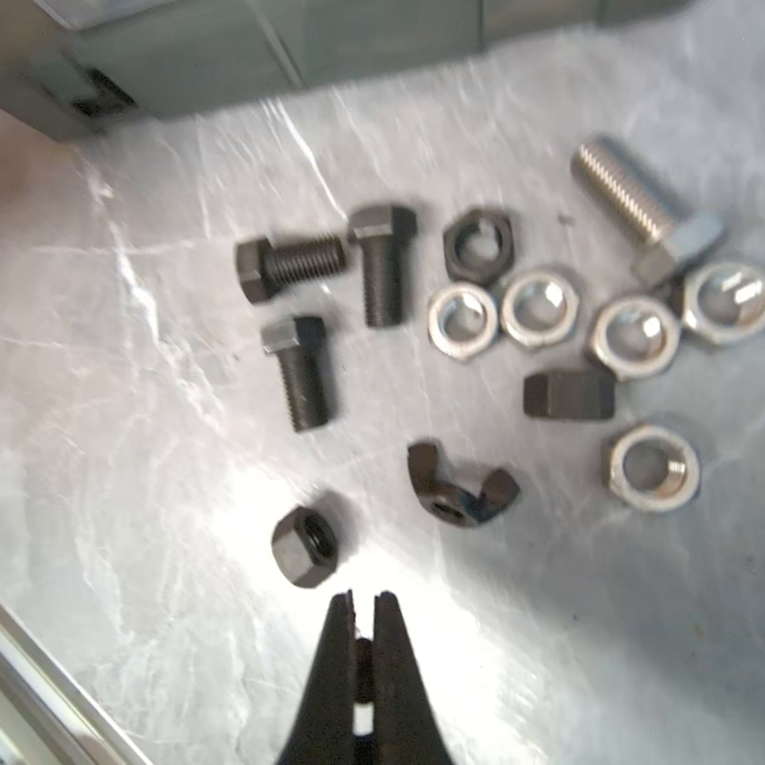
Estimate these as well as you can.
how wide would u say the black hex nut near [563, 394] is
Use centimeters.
1.4 centimeters.
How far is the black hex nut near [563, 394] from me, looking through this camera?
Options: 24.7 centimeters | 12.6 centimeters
12.6 centimeters
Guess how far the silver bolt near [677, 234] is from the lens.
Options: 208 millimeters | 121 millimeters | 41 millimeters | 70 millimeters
121 millimeters
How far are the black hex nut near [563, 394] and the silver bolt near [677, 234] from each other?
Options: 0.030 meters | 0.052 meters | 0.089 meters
0.052 meters
